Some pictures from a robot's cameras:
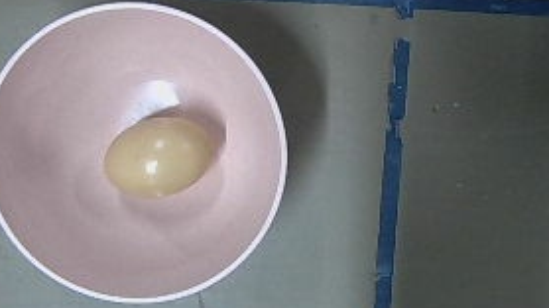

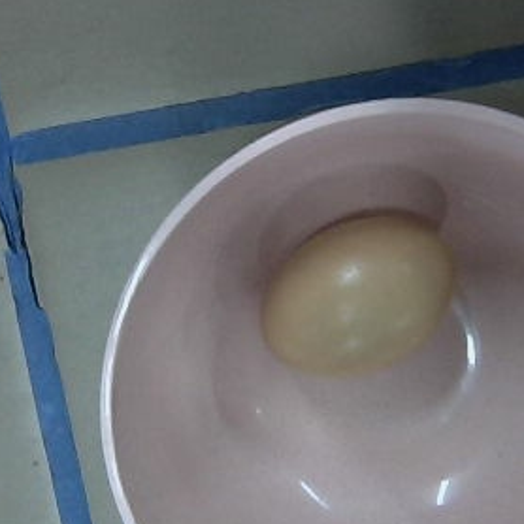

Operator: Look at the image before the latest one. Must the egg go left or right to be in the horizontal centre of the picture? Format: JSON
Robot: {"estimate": "right"}
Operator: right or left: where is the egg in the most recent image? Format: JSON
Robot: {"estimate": "right"}
